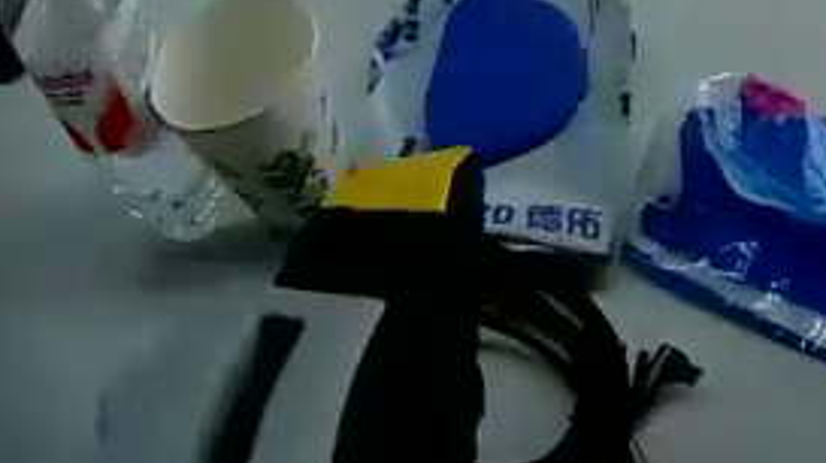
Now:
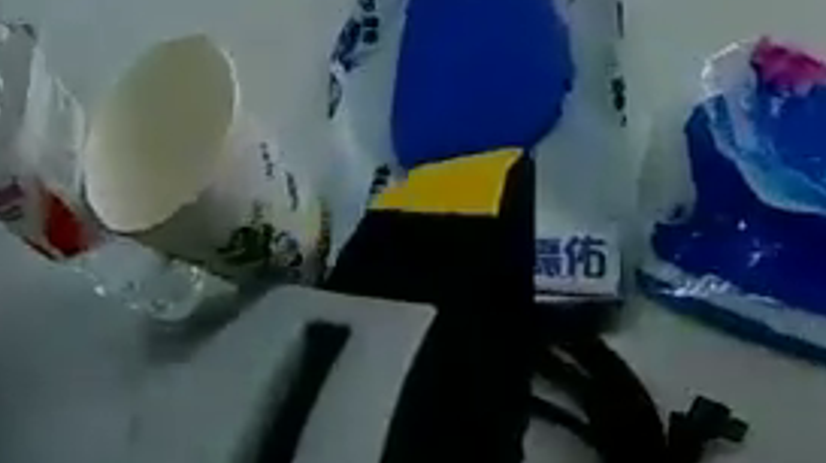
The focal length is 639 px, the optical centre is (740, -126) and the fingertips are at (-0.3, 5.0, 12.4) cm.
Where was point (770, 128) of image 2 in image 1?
[749, 145]
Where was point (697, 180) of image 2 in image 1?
[685, 173]
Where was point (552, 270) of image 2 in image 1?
[554, 228]
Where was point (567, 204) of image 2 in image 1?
[571, 183]
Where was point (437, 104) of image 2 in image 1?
[467, 96]
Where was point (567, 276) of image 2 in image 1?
[566, 235]
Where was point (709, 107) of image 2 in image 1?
[702, 113]
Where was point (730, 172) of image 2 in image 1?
[713, 170]
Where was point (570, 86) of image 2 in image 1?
[584, 96]
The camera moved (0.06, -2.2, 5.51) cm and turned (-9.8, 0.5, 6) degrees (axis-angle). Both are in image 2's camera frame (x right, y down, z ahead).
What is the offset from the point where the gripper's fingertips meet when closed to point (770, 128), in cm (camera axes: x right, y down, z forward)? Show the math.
In image 1: (749, 145)
Lens distortion: large, but it mostly cancels out here
With the camera's turn undone = (749, 145) rotated by (9.8, -0.5, -6) degrees = (764, 22)
Parallax in y = 22 - 128 = -106 px
Pixels from centre = 22 - (-126) = 148 px
Depth = (focal length · move down - pixels from centre · move ahead) / parallax = (639 · (-2.2) - 148 · 5.51) / (-106) = (-1405.8 - 815.48) / (-106) = -2221.28 / (-106) = 21.0 cm
Right of the camera ≈ 1.0 cm
Down from the camera ≈ 8.8 cm
Offset = (right, down, depth) - fingertips = (1.0, 8.8, 21.0) - (-0.3, 5.0, 12.4) = (1.3, 3.8, 8.6) cm
Is that point where the fingertips would close? no
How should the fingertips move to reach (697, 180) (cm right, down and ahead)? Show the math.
In image 1: (685, 173)
Lens distortion: large, but it mostly cancels out here
With the camera's turn undone = (685, 173) rotated by (9.8, -0.5, -6) degrees = (707, 53)
Parallax in y = 53 - 180 = -127 px
Pixels from centre = 53 - (-126) = 179 px
Depth = (focal length · move down - pixels from centre · move ahead) / parallax = (639 · (-2.2) - 179 · 5.51) / (-127) = (-1405.8 - 986.29) / (-127) = -2392.09 / (-127) = 18.8 cm
Right of the camera ≈ -1.4 cm
Down from the camera ≈ 9.8 cm
Offset = (right, down, depth) - fingertips = (-1.4, 9.8, 18.8) - (-0.3, 5.0, 12.4) = (-1.1, 4.8, 6.4) cm
Is that point where the fingertips would close? no
